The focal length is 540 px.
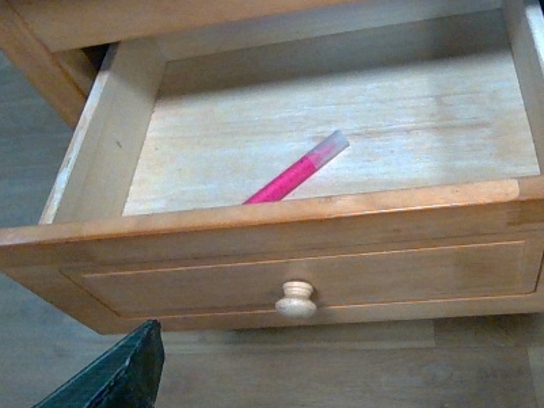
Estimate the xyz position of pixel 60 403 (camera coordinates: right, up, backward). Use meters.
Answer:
(-0.029, -0.028, -0.078)

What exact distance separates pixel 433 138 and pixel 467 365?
30.1 cm

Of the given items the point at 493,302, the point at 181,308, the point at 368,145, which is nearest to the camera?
the point at 493,302

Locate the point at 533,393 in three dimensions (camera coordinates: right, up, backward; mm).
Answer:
(278, -202, -543)

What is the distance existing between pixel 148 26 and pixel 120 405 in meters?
0.358

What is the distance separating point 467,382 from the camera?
1.869ft

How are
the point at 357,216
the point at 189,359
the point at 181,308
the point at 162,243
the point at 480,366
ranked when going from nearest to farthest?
the point at 357,216 → the point at 162,243 → the point at 181,308 → the point at 480,366 → the point at 189,359

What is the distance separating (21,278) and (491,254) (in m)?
0.286

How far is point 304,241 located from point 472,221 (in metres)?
0.087

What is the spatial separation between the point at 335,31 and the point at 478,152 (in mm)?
199

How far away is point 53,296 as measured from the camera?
0.373 m

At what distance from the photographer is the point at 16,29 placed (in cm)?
41.0

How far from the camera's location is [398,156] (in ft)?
1.353

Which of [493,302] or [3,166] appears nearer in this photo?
[493,302]

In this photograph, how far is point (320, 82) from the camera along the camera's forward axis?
48.4cm

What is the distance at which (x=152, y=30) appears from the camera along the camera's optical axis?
1.314 feet

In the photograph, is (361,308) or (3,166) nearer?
(361,308)

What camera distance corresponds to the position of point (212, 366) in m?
0.674

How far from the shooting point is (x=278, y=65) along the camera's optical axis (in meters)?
0.512

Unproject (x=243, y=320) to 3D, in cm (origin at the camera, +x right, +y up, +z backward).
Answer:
(-1.9, -8.1, -37.9)

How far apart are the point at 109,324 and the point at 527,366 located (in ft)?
1.426

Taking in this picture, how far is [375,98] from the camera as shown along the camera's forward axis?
0.455m
